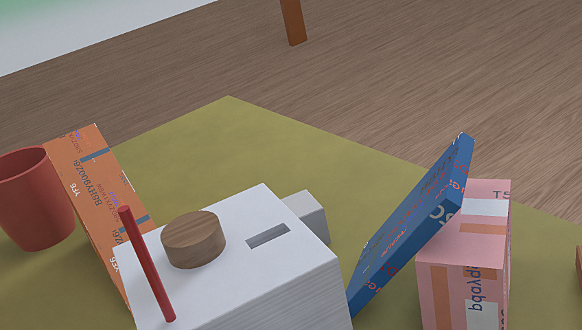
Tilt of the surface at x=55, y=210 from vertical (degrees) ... 8 degrees
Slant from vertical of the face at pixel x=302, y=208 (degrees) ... 90 degrees
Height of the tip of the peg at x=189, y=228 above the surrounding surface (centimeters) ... 1.5cm
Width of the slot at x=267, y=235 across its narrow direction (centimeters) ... 1.1cm
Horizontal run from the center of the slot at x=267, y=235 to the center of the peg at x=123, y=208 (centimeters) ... 7.3cm
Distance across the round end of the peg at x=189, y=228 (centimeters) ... 3.4cm
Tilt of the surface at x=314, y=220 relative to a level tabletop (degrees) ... 90 degrees
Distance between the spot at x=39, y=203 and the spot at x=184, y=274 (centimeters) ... 24.2cm
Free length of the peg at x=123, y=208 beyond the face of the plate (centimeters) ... 6.7cm
